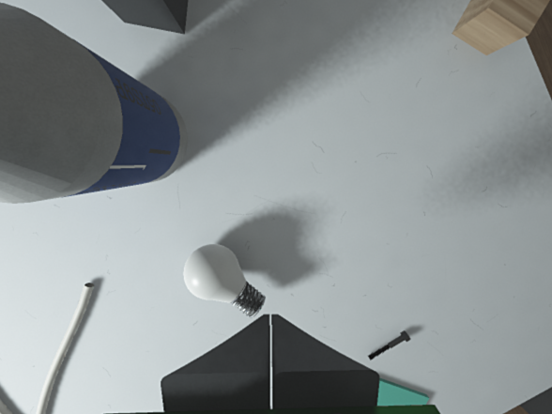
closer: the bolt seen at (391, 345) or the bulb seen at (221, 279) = bulb
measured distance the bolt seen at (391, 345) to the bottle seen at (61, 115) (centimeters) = 22
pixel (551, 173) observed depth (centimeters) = 18
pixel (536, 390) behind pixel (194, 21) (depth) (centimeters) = 5
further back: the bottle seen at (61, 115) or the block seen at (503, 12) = block
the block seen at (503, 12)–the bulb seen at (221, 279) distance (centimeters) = 21
